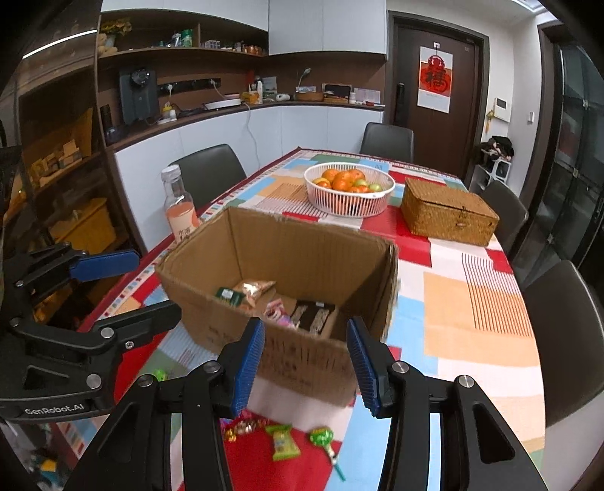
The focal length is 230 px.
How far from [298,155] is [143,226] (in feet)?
2.699

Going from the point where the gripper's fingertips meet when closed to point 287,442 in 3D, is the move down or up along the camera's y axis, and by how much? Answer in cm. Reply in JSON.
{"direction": "down", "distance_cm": 16.1}

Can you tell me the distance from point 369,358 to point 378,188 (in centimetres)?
61.1

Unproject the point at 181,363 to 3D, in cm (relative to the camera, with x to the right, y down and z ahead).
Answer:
(-17.7, 14.7, 27.6)

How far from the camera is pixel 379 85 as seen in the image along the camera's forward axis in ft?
5.134

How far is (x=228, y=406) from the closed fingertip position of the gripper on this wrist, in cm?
7.2

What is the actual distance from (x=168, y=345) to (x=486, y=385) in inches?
19.12

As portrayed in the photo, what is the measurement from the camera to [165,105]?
1064 millimetres

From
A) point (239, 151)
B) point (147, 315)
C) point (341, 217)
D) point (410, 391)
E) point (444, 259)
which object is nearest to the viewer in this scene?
point (410, 391)

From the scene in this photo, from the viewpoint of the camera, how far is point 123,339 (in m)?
0.080

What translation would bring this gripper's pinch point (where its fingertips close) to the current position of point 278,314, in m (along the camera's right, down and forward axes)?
(-0.039, 0.040, 0.192)

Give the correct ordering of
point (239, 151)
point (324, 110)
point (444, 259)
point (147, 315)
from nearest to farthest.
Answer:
point (147, 315) < point (444, 259) < point (239, 151) < point (324, 110)

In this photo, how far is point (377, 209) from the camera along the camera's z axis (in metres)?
0.565

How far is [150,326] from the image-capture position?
0.314 ft

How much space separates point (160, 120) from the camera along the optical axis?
103.7 cm

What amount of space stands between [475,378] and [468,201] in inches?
17.73

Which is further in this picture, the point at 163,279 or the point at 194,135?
the point at 194,135

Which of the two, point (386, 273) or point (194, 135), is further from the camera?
point (194, 135)

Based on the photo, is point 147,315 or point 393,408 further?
point 147,315

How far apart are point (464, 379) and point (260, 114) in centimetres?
187.8

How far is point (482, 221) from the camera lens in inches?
17.72

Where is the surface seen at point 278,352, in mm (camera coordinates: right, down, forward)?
(-24, 79, 188)

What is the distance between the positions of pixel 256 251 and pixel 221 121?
4.077 feet

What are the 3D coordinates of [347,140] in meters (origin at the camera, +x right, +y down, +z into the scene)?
(0.353, -1.008, 1.760)

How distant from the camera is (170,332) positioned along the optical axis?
313mm

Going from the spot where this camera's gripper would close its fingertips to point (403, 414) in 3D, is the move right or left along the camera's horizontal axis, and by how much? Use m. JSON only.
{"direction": "right", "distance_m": 0.029}

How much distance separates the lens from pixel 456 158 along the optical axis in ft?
6.080
